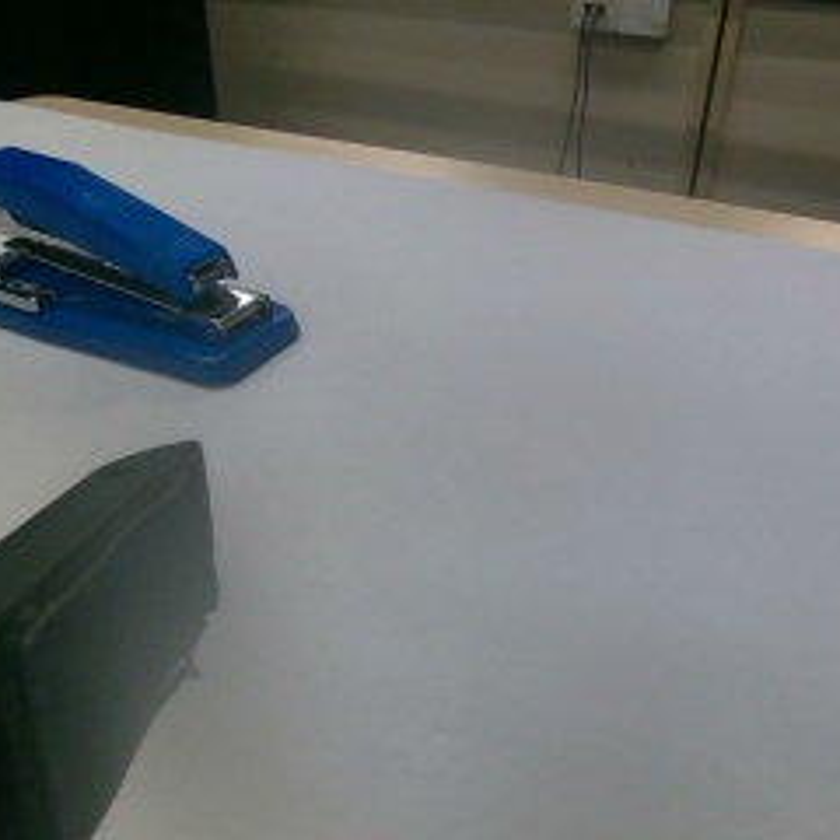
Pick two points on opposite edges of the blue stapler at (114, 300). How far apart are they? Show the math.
Physical span ≈ 5.9 cm
Edge pixels: (99, 355), (142, 200)
Span in the image = √((142 − 99)² + (355 − 200)²) = 161 px
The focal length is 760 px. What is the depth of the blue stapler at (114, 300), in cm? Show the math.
Depth = focal length × physical span ÷ span in the image = 760 × 5.9 ÷ 161 = 27.9 cm
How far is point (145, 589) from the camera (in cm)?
7.6
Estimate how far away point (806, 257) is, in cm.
36.8
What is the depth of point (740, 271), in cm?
35.4
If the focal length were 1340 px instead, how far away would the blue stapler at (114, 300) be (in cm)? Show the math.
Depth = focal length × physical span ÷ span in the image = 1340 × 5.9 ÷ 161 = 49.1 cm
